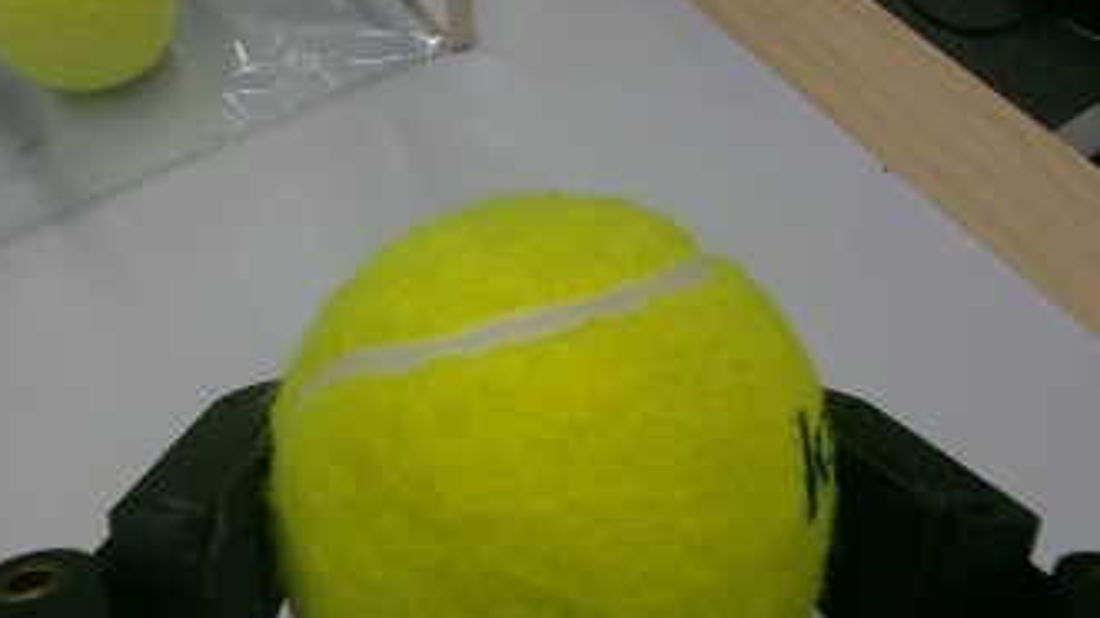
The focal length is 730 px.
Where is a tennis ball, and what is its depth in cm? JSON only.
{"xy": [556, 493], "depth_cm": 6.4}
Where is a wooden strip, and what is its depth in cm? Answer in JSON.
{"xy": [1065, 224], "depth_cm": 27.4}
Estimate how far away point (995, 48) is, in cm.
122.3
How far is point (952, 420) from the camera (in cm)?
21.5
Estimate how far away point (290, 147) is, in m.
0.254
